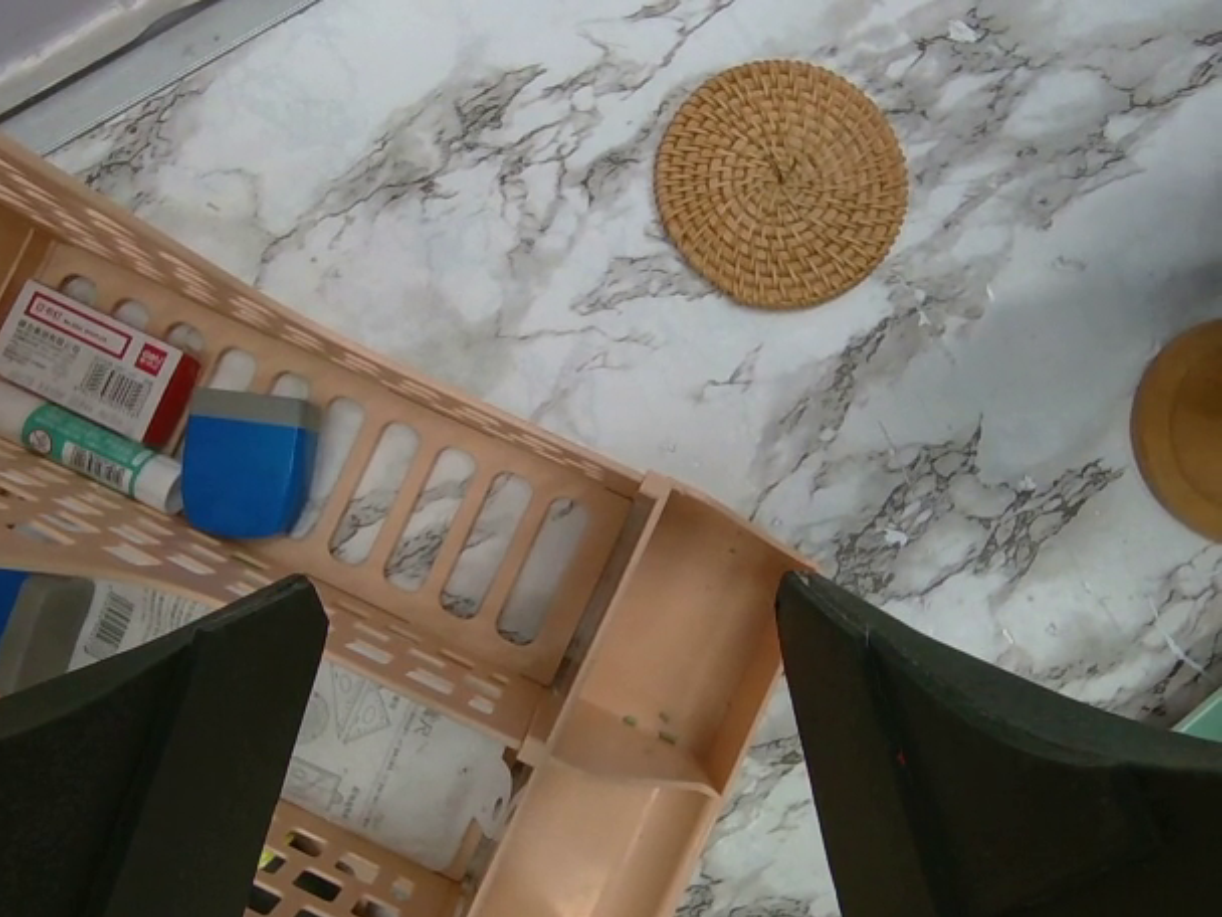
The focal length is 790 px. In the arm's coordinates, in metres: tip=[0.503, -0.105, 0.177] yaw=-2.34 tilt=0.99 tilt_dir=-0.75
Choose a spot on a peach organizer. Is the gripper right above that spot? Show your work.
Peach organizer: at (622, 704)
Where the gripper would land: (575, 586)
Gap right in the picture ~ 0.018 m
Gap up in the picture ~ -0.046 m
Picture right, in the arm's axes = (cos(yaw), sin(yaw)) = (cos(-2.34), sin(-2.34)) = (-0.696, -0.718)
Picture up, in the arm's axes = (-sin(yaw), cos(yaw)) = (0.718, -0.696)
Move = gap right * picture right + gap up * picture up = 0.018 * (-0.696, -0.718) + (-0.046) * (0.718, -0.696) = (-0.046, 0.019) m
New position = tip + move = (0.503, -0.105) + (-0.046, 0.019) = (0.457, -0.086) m
Length of the move = sqrt((-0.046)**2 + 0.019**2) = 0.050 m
Lined up (within 0.02 m)? 0.050 >= 0.02, so no
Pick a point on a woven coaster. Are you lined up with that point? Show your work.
Woven coaster: at (782, 186)
Where the gripper would land: (575, 586)
Gap right in the picture ~ 0.082 m
Gap up in the picture ~ 0.154 m
Picture right, in the arm's axes = (cos(yaw), sin(yaw)) = (cos(-2.34), sin(-2.34)) = (-0.696, -0.718)
Picture up, in the arm's axes = (-sin(yaw), cos(yaw)) = (0.718, -0.696)
Move = gap right * picture right + gap up * picture up = 0.082 * (-0.696, -0.718) + 0.154 * (0.718, -0.696) = (0.053, -0.166) m
New position = tip + move = (0.503, -0.105) + (0.053, -0.166) = (0.556, -0.271) m
Length of the move = sqrt(0.053**2 + (-0.166)**2) = 0.174 m
Lined up (within 0.02 m)? 0.174 >= 0.02, so no
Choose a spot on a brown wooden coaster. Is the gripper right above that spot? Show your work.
Brown wooden coaster: at (1178, 393)
Where the gripper would land: (575, 586)
Gap right in the picture ~ 0.232 m
Gap up in the picture ~ 0.073 m
Picture right, in the arm's axes = (cos(yaw), sin(yaw)) = (cos(-2.34), sin(-2.34)) = (-0.696, -0.718)
Picture up, in the arm's axes = (-sin(yaw), cos(yaw)) = (0.718, -0.696)
Move = gap right * picture right + gap up * picture up = 0.232 * (-0.696, -0.718) + 0.073 * (0.718, -0.696) = (-0.109, -0.217) m
New position = tip + move = (0.503, -0.105) + (-0.109, -0.217) = (0.394, -0.322) m
Length of the move = sqrt((-0.109)**2 + (-0.217)**2) = 0.243 m
Lined up (within 0.02 m)? 0.243 >= 0.02, so no
